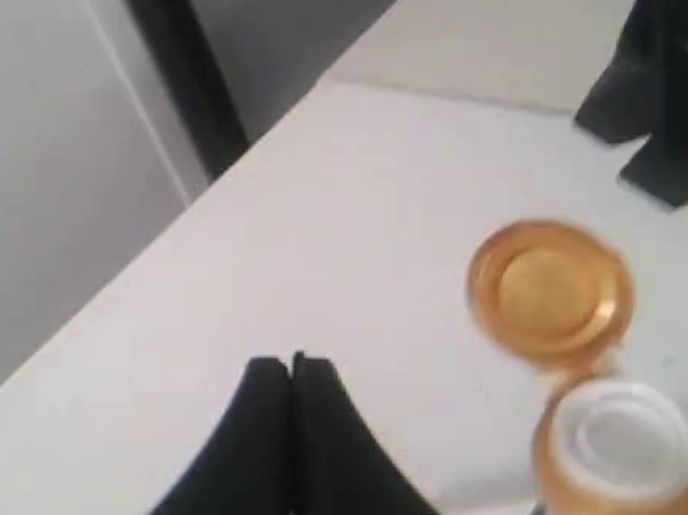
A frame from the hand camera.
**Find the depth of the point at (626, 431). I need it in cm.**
Around 20.3 cm.

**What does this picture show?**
It shows a blurry close view of a white surface with an orange-gold container-like object at the right and dark gripper fingers at the bottom.

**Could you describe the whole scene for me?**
A blurry view looks across a plain white surface, with a round orange-gold piece and a similarly coloured object with a white round part at the right. Dark gripper fingers show at the bottom, and another dark object pokes in at the upper right. Grey and black areas lie beyond the surface at the upper left.

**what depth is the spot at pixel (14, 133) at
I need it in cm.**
Around 96.6 cm.

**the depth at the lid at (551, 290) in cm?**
Around 20.4 cm.

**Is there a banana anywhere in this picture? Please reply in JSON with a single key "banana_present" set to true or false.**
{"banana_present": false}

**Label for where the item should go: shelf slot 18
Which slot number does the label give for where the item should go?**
The label gives shelf slot 18.

